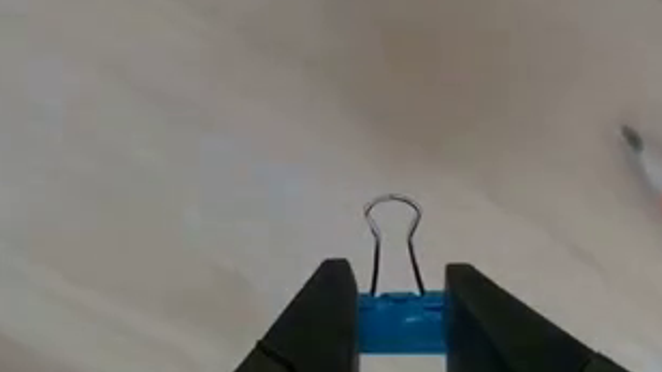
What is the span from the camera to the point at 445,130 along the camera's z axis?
0.133 meters

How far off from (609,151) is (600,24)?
24mm

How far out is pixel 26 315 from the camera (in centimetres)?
16.4

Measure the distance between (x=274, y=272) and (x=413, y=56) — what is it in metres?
0.055

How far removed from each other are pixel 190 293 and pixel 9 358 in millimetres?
52

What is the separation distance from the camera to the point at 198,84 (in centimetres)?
13.6

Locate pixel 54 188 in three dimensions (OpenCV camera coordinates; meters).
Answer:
(-0.059, 0.000, 0.150)

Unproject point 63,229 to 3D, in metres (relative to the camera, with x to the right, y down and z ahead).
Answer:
(-0.059, 0.009, 0.154)

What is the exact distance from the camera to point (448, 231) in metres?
0.141

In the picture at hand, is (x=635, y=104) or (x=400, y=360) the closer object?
(x=635, y=104)

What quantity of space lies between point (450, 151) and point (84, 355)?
0.327ft

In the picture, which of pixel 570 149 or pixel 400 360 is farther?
pixel 400 360

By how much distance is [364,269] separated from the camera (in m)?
0.148

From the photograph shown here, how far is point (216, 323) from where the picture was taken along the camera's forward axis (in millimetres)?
158

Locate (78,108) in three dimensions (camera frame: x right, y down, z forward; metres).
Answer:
(-0.051, -0.016, 0.141)

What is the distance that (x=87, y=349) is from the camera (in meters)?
0.166

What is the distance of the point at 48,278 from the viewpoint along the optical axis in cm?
15.9

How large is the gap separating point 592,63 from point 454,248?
45mm

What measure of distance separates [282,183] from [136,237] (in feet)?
0.117

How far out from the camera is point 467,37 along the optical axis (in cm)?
12.5
